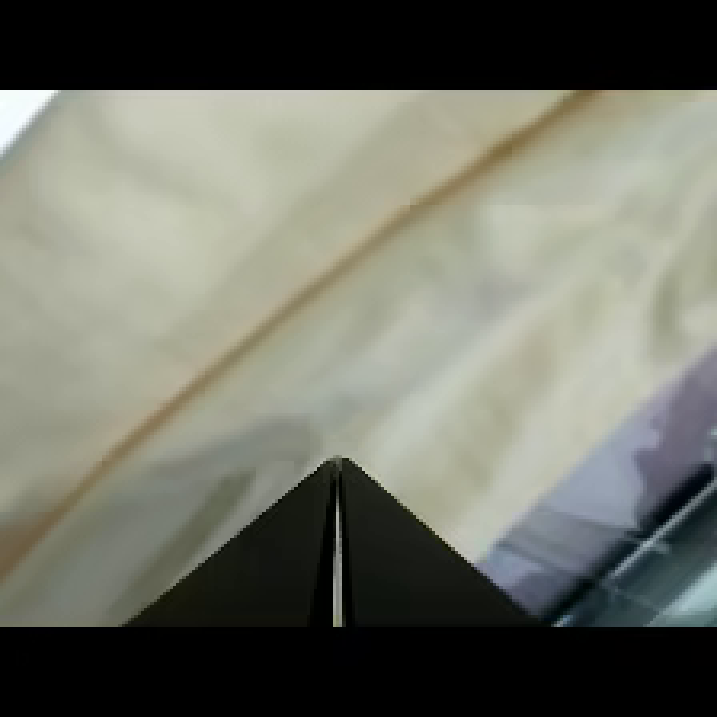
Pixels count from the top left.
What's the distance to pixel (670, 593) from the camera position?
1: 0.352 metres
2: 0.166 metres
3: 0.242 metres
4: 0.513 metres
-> 1
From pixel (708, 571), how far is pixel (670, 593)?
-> 0.020 metres
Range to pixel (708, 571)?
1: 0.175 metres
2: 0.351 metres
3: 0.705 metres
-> 2
